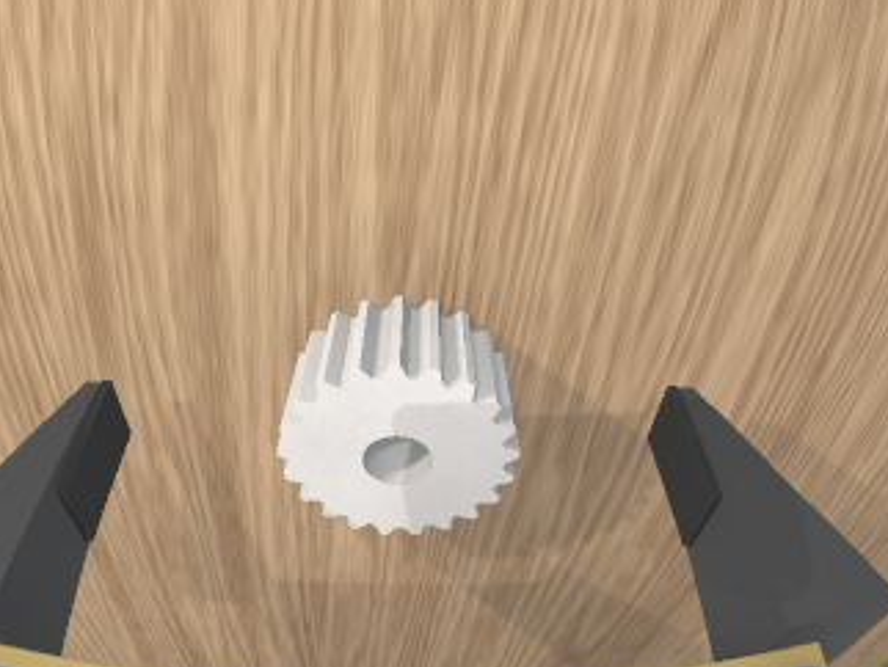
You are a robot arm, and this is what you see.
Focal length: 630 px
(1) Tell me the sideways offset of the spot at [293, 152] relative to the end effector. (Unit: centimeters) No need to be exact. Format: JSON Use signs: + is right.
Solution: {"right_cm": -2}
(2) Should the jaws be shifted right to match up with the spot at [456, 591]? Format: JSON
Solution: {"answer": true}
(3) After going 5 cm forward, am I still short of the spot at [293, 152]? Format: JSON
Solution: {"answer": false}
